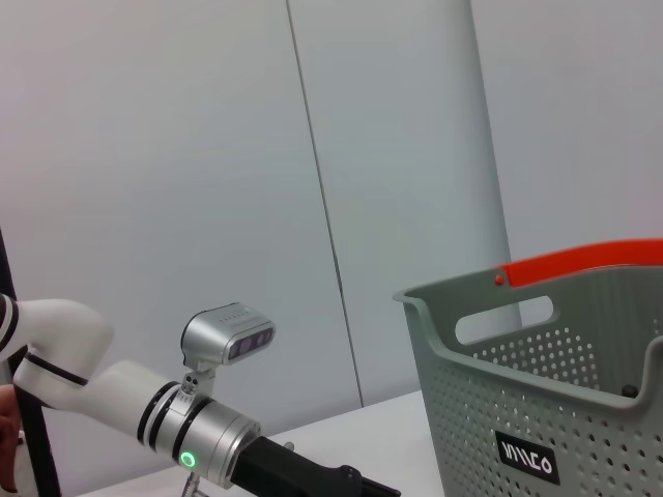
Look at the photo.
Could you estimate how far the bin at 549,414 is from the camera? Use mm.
360mm, roughly.
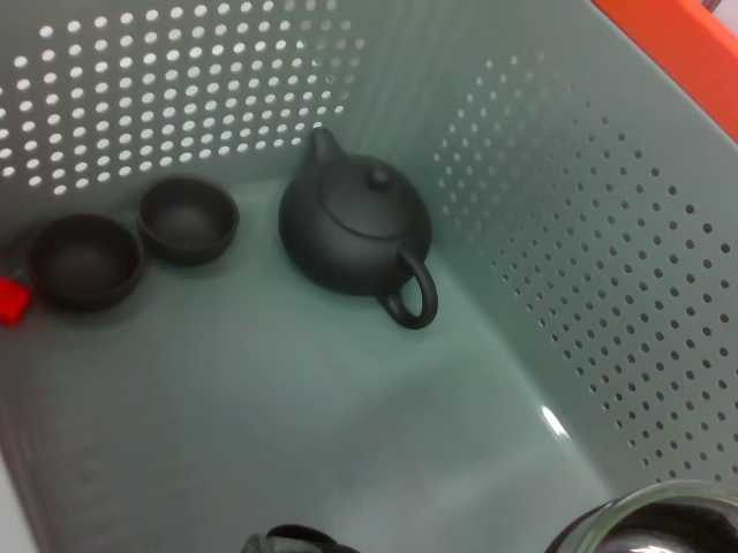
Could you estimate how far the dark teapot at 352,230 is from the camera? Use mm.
337mm, roughly.
